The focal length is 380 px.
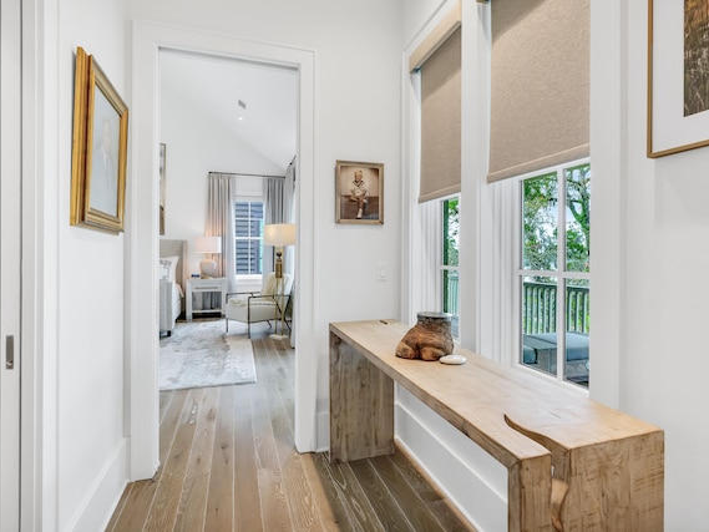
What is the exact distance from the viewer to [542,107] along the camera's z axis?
54.6 inches

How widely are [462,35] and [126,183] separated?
5.93 feet

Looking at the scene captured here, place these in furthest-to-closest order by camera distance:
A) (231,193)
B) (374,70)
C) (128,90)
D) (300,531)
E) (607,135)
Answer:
(231,193), (374,70), (128,90), (300,531), (607,135)

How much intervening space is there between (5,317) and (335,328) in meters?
1.39

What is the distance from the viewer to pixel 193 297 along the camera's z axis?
6632mm

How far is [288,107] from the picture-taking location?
5.21 metres

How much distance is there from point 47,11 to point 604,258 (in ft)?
6.09

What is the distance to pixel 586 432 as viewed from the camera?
2.87 feet

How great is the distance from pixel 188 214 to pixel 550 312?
6904mm

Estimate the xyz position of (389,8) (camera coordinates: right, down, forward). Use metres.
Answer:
(0.22, -1.62, 2.39)

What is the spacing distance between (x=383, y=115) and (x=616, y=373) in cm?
189

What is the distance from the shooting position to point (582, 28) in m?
1.22

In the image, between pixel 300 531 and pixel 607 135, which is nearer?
pixel 607 135

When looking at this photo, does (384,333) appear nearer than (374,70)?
Yes

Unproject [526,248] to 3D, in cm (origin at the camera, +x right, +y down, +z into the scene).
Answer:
(74, -8, 166)

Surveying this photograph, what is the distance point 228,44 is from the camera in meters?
2.12

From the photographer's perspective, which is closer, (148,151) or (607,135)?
(607,135)

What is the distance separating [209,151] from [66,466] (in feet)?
22.3

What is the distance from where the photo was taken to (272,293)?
5.64 metres

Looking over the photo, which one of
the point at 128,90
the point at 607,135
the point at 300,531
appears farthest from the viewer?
the point at 128,90

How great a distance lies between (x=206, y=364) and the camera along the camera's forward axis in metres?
4.04

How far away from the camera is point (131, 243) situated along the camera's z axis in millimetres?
1971

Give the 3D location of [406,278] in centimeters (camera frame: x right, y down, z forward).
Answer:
(32, 8, 237)
